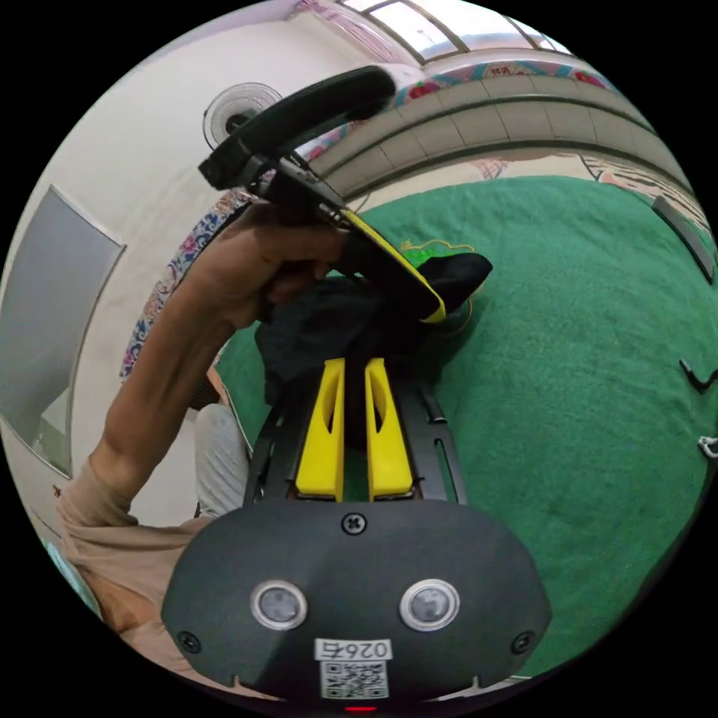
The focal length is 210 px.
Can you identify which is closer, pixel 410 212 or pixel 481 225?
pixel 481 225

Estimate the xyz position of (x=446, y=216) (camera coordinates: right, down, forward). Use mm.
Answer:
(185, -320, 364)

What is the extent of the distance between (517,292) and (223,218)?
1528mm

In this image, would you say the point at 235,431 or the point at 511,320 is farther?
the point at 235,431

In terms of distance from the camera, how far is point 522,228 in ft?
0.80

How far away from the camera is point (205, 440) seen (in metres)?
0.57

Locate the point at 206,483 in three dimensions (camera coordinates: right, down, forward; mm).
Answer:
(-497, 379, 515)

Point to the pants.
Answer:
(314,329)

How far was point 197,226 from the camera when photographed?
89.5 cm

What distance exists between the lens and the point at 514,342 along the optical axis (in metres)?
0.21

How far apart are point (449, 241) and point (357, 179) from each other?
137.9 centimetres

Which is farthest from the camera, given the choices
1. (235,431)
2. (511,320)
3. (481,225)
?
(235,431)

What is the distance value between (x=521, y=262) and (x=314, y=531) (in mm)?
361

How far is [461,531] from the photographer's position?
40mm

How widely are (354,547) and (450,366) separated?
9.46 inches

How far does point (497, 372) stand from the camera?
0.21 meters

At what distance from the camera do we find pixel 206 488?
0.51 metres

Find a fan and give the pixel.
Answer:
[235,112]

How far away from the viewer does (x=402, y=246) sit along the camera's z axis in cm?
41.9
